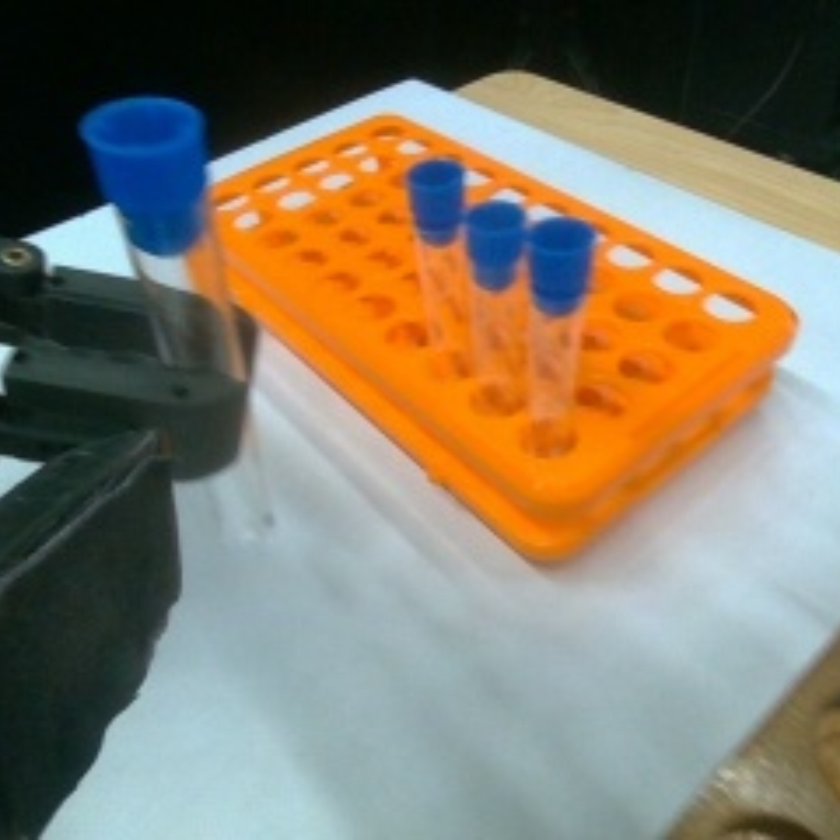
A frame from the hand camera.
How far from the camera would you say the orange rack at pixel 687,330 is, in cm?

Estimated at 26.2 cm.

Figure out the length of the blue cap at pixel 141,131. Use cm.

Around 2.1 cm long.

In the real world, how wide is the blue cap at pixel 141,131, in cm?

Something like 1.5 cm.

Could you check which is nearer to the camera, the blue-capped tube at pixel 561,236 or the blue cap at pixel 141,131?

the blue cap

